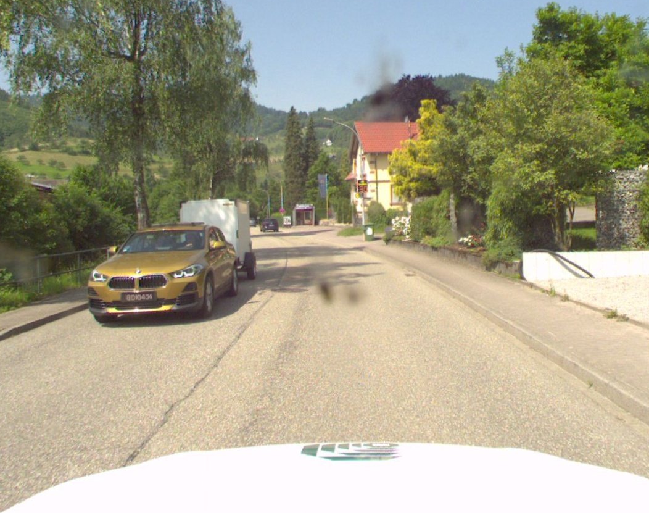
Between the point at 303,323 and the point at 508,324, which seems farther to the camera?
the point at 303,323

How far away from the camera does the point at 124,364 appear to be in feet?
22.1

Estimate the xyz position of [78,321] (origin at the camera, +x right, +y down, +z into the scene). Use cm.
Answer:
(-395, 101, 989)

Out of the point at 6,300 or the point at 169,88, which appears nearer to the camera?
the point at 6,300

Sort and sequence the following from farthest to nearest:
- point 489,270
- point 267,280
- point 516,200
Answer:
point 267,280 → point 489,270 → point 516,200

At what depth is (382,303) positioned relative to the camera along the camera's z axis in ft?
35.1

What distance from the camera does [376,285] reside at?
13672mm

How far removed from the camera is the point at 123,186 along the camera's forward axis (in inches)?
2434

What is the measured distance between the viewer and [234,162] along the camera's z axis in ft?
172

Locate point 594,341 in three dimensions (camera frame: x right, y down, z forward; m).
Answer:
(2.96, 0.91, 6.53)

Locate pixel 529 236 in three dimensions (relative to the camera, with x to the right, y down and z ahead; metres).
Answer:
(4.70, -0.47, 13.54)

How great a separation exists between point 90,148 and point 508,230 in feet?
52.7

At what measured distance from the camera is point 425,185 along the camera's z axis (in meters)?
26.4

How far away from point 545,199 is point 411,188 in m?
14.3

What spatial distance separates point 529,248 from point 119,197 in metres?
55.1

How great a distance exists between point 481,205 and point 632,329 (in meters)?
10.8

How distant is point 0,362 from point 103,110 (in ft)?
47.5

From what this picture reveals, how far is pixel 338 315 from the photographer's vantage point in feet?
31.3

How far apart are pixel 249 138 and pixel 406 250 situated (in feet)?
99.8

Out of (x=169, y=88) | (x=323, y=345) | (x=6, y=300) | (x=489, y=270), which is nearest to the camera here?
(x=323, y=345)

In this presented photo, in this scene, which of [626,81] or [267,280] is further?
[626,81]

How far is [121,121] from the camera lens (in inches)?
805

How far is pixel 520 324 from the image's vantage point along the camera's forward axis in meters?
7.81
